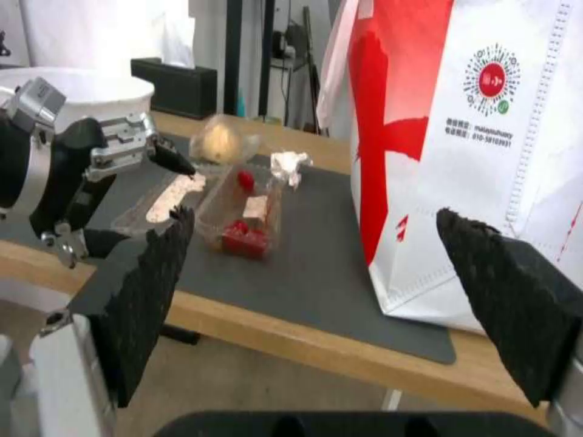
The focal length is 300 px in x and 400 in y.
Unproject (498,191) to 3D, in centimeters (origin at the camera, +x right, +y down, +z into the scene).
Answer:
(19.3, -2.0, 27.4)

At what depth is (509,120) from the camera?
0.859ft

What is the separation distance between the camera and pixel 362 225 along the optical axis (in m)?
0.370

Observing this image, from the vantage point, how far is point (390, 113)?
302 millimetres

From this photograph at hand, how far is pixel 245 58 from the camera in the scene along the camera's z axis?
1321 millimetres

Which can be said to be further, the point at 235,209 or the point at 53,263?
the point at 235,209

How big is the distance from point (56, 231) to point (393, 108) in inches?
12.86

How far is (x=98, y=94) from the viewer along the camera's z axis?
23.53 inches

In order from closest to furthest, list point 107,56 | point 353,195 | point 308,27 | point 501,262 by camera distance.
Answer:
point 501,262 < point 353,195 < point 107,56 < point 308,27

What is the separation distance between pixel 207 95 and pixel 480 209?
75.6 centimetres

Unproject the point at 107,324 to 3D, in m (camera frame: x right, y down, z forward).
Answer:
(-0.044, 0.019, 0.070)

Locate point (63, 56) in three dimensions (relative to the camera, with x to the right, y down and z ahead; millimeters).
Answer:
(-759, -408, 973)

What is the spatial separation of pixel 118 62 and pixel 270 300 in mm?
931

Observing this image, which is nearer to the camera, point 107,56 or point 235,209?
point 235,209

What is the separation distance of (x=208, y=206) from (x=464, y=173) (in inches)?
12.01

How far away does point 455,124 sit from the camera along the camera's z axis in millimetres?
270

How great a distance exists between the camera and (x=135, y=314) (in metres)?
0.081

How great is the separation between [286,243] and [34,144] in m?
0.275

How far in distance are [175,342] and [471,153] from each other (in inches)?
51.57

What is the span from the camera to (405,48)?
285 mm

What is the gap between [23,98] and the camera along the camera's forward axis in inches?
8.69

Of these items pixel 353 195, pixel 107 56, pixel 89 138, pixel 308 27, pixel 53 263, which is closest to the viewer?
pixel 89 138

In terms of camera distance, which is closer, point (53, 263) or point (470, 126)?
point (470, 126)
